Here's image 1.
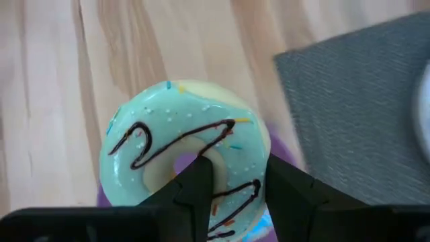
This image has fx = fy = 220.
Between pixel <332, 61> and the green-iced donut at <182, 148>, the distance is 0.20 meters.
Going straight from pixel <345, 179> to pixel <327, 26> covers 0.16 meters.
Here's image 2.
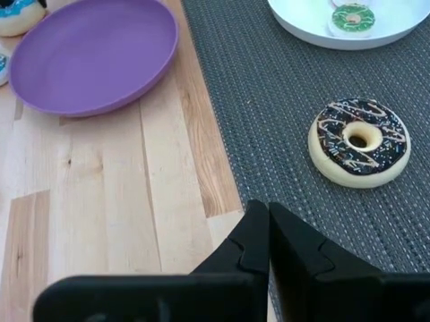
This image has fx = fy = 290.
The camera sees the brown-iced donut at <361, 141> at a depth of 0.24 meters.
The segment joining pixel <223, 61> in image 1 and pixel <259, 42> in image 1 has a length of 0.04 meters.
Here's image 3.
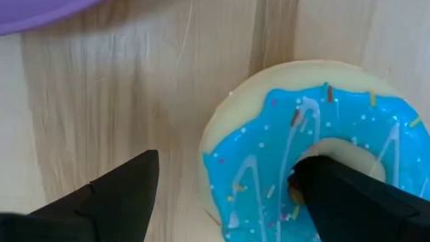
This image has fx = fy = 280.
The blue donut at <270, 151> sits 0.09 meters from the camera.
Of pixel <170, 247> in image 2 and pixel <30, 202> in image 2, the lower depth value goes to pixel <170, 247> in image 2.
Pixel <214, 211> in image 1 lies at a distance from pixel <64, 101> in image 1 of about 0.24 meters.
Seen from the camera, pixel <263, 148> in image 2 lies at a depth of 0.27 meters.
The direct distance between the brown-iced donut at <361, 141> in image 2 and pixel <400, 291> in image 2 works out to 0.24 meters.
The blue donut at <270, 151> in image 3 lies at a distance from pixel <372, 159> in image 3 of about 0.03 meters.
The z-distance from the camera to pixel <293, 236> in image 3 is 0.10 meters.
